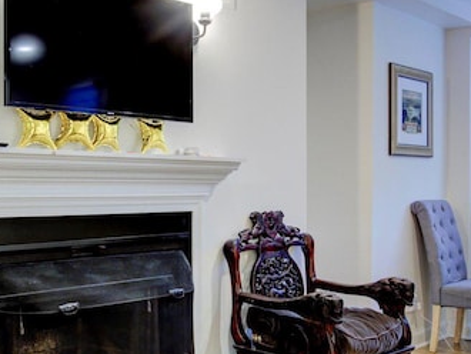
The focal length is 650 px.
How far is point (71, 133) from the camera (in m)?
2.561
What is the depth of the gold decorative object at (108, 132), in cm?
267.0
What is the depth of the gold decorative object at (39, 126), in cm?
244.9
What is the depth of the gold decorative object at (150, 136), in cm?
283.8
